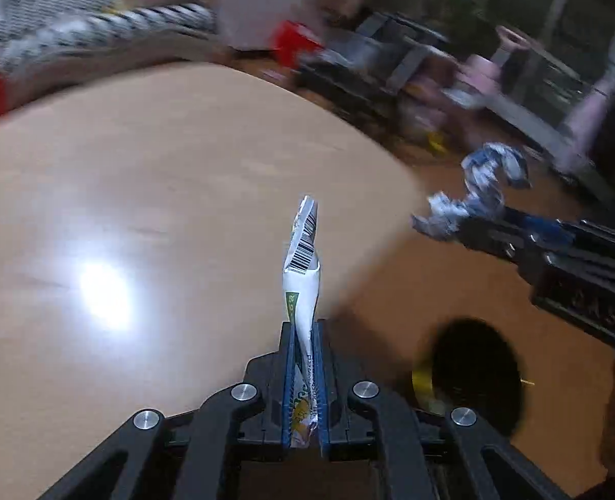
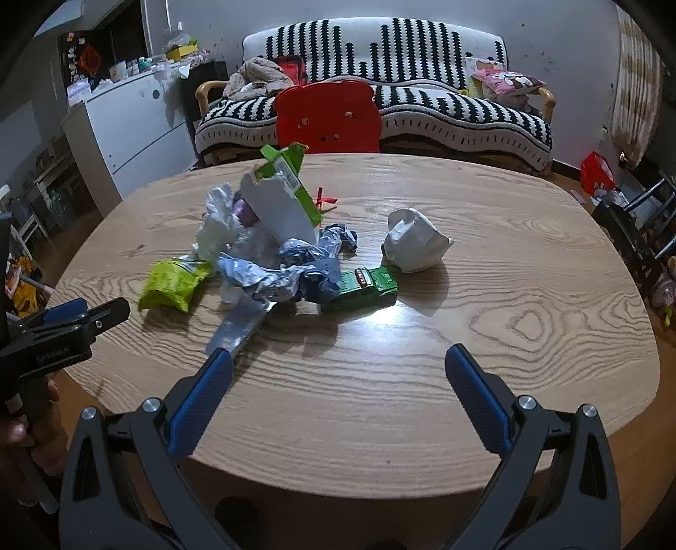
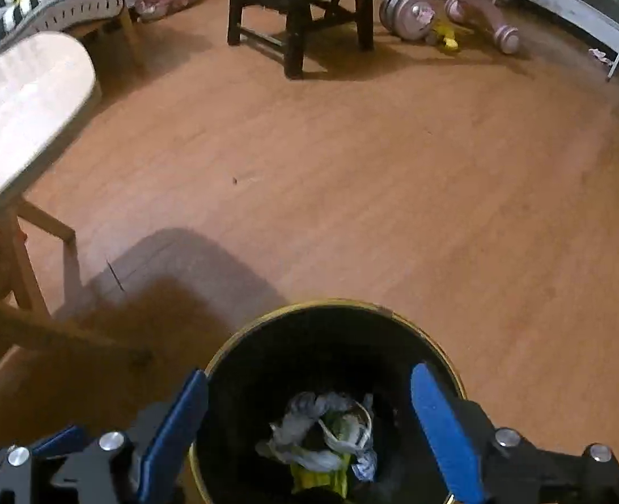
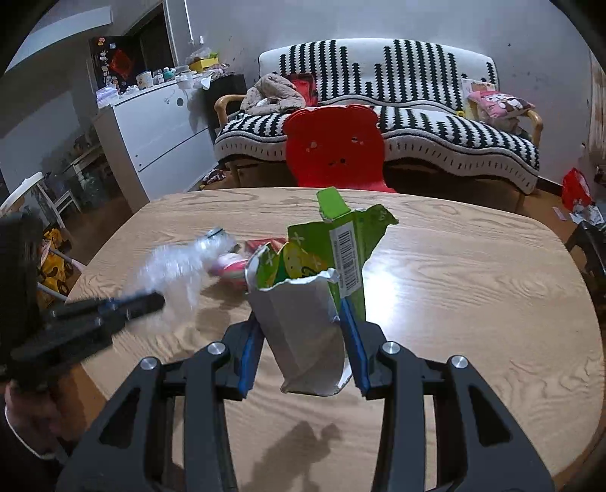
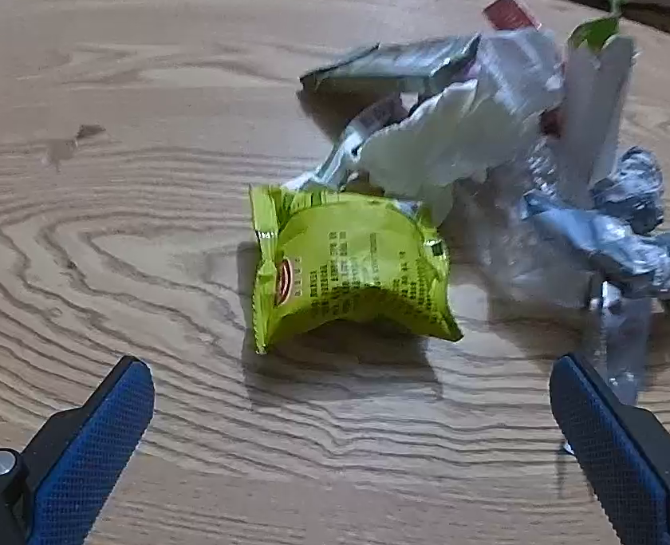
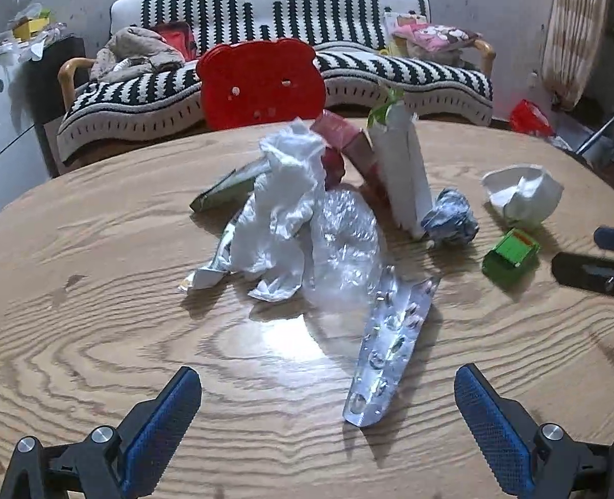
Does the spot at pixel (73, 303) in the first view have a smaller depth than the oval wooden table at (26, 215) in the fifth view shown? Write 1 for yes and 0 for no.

1

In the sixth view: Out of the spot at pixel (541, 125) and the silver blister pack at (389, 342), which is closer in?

The silver blister pack at (389, 342)

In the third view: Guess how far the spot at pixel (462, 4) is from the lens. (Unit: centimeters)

114cm

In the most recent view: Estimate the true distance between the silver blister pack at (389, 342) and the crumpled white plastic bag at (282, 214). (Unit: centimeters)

10cm

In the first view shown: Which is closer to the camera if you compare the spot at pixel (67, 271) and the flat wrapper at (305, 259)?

The flat wrapper at (305, 259)

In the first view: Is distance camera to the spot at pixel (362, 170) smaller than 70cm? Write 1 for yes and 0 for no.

1

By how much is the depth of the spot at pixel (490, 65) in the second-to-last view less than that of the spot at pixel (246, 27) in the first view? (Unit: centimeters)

154cm

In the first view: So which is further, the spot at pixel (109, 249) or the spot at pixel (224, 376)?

The spot at pixel (109, 249)

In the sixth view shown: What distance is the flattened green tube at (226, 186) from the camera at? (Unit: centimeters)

27cm

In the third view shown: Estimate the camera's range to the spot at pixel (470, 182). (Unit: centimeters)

76cm

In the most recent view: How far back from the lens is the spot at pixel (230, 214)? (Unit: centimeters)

28cm

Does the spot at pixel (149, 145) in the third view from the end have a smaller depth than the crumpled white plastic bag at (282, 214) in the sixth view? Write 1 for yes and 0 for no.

0

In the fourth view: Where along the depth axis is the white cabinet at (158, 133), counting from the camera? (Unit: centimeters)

114cm

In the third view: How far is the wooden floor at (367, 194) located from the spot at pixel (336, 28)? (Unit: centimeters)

92cm

